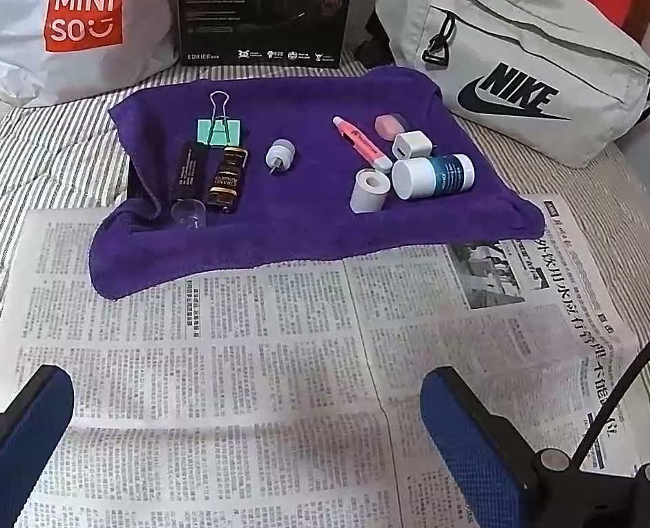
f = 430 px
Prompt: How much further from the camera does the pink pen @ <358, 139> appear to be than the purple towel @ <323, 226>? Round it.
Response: about 0.10 m

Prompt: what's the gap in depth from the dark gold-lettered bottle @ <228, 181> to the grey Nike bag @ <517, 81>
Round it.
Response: about 0.08 m

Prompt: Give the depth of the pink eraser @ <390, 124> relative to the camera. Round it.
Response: about 0.43 m

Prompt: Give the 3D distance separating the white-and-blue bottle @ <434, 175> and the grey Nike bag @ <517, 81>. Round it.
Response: about 0.20 m

